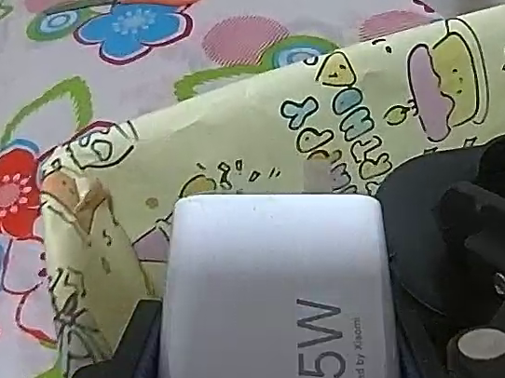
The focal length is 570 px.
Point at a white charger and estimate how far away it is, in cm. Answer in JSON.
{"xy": [279, 374], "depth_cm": 9.7}
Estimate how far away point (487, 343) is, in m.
0.071
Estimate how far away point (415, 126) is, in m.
0.192
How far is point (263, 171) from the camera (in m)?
0.177
